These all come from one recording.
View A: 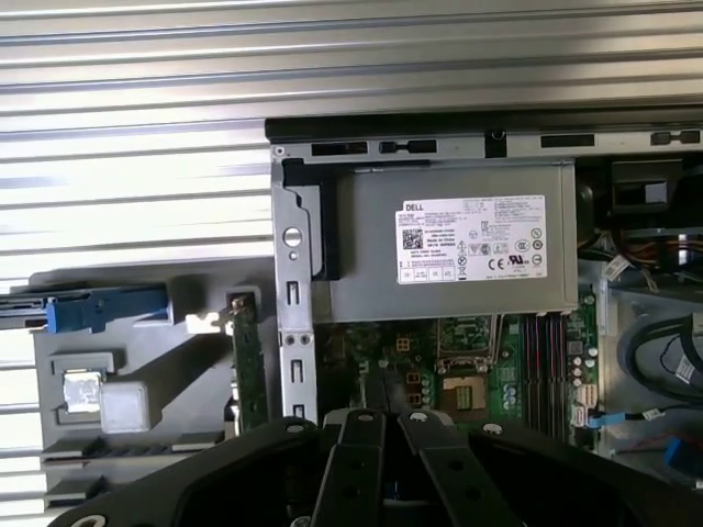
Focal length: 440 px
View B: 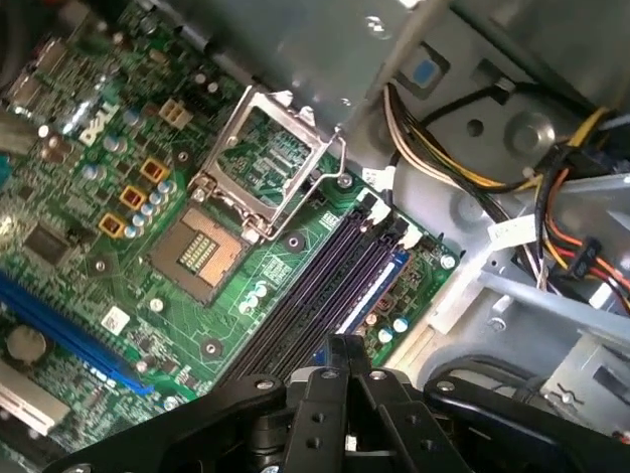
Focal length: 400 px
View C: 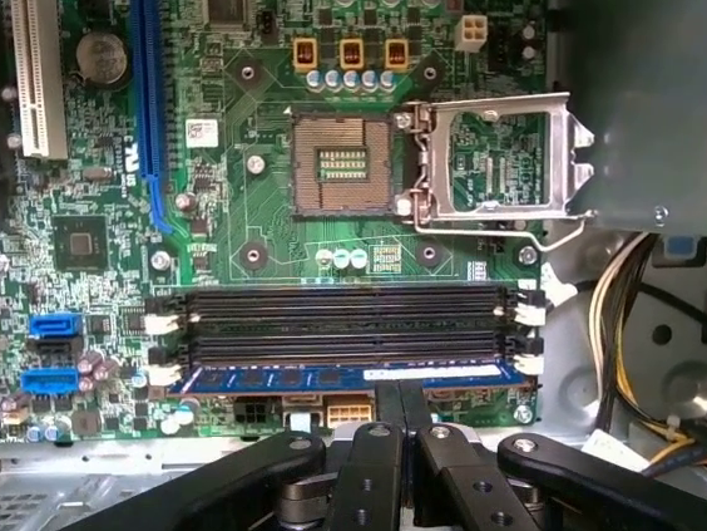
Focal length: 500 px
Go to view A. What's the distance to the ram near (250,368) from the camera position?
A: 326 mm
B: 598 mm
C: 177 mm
A
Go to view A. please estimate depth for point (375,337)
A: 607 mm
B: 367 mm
B
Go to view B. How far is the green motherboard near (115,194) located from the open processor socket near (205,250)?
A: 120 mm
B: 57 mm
B
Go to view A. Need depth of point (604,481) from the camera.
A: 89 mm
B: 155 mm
A
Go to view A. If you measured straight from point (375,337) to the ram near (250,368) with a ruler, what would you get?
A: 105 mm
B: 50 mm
A
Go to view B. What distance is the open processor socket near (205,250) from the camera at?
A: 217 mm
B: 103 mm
A
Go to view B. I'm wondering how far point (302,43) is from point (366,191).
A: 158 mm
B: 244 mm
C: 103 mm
C
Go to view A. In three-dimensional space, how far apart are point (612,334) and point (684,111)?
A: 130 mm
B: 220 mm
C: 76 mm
B
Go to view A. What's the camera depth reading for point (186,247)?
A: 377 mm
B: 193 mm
A
